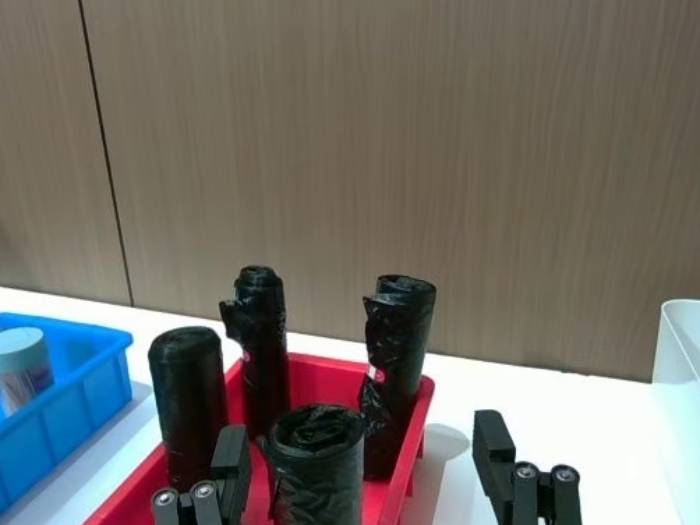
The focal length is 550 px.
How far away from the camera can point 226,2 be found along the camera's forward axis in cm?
57.2

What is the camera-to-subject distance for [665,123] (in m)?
0.489

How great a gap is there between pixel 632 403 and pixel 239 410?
0.381 metres

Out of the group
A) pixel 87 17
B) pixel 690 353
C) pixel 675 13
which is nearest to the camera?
pixel 675 13

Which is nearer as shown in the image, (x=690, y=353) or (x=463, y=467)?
(x=463, y=467)

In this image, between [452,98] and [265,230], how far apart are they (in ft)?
0.865

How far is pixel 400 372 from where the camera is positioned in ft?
1.390

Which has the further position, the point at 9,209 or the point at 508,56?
the point at 9,209

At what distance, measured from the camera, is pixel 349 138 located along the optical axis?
585 millimetres

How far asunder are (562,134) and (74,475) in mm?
531

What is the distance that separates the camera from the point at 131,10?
60.6 centimetres

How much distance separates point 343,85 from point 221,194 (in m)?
0.200

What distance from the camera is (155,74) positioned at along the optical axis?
0.626 metres

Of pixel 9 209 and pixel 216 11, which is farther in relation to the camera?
pixel 9 209

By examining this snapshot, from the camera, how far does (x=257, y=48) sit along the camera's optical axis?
1.903 feet

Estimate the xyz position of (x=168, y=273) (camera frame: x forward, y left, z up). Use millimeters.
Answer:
(720, 239, -15)

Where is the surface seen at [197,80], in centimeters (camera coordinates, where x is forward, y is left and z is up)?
(61.4, 17.1, 20.5)

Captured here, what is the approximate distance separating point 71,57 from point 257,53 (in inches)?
9.54

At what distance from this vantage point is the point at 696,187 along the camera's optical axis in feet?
1.641

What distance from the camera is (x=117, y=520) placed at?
0.340 m

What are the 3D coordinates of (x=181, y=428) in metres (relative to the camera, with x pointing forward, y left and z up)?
(0.346, 0.106, -0.105)

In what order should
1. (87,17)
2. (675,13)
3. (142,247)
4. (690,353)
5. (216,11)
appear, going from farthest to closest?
(142,247), (87,17), (216,11), (690,353), (675,13)

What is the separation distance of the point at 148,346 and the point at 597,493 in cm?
50.5
